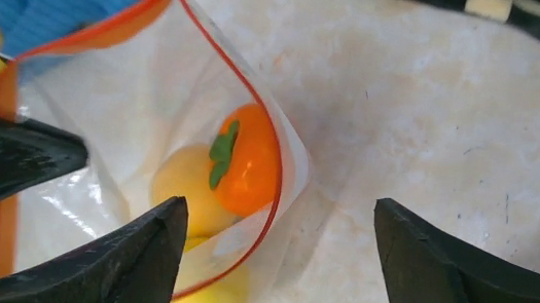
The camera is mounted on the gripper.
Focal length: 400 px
<question>Side of the orange-red green-topped fruit at (245, 169) with respect to the end effector: left or right?</question>
<answer>left</answer>
<question>Distance from the jaw tips to the orange-red green-topped fruit at (245, 169) along the approach axis? Don't use digits.</question>
<answer>three inches</answer>
